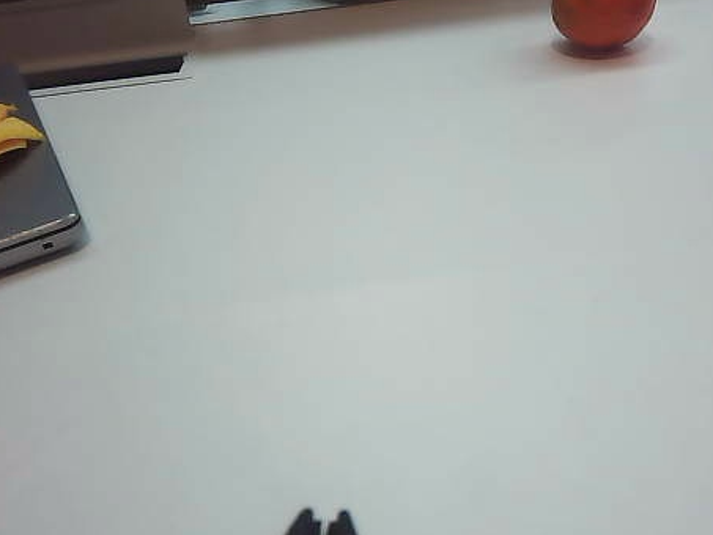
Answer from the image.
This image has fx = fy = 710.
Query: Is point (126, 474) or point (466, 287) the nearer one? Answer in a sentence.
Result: Point (126, 474) is the nearer one.
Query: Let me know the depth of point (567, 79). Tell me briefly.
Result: Estimated at 20.7 inches.
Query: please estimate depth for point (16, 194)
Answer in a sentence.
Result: It's roughly 17.1 inches from the lens.
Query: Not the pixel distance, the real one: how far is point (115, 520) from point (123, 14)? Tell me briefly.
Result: 22.1 inches or so.
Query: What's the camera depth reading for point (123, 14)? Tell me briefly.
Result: Roughly 27.3 inches.
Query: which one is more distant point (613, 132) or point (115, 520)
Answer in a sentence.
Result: That would be point (613, 132).
